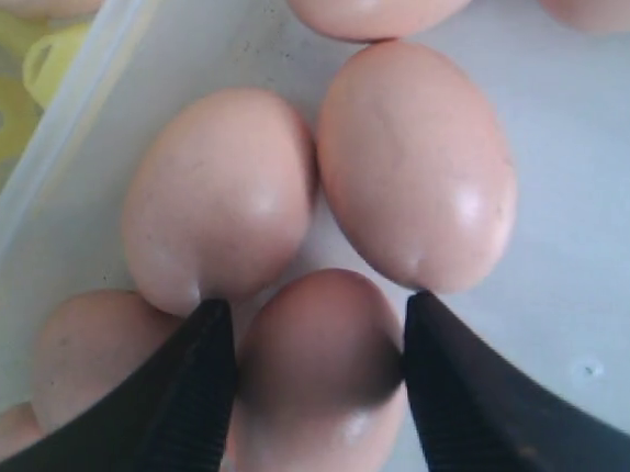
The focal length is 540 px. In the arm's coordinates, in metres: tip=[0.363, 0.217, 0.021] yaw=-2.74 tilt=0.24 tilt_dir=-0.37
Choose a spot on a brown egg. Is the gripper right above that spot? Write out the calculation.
Brown egg: pixel (416, 169)
Where the gripper would land: (318, 338)
Gap right in the picture ≈ 0.019 m
Gap up in the picture ≈ 0.040 m
Picture right, in the arm's axes = (cos(yaw), sin(yaw)) = (cos(-2.74), sin(-2.74)) = (-0.920, -0.391)
Picture up, in the arm's axes = (-sin(yaw), cos(yaw)) = (0.391, -0.920)
Move = gap right × picture right + gap up × picture up = 0.019 × (-0.920, -0.391) + 0.040 × (0.391, -0.920) = (-0.002, -0.044) m
Target = tip + move = (0.363, 0.217) + (-0.002, -0.044) = (0.361, 0.173) m
Distance to move = √((-0.002)² + (-0.044)²) = 0.044 m
Lined up (within 0.02 m)? 0.044 ≥ 0.02, so no
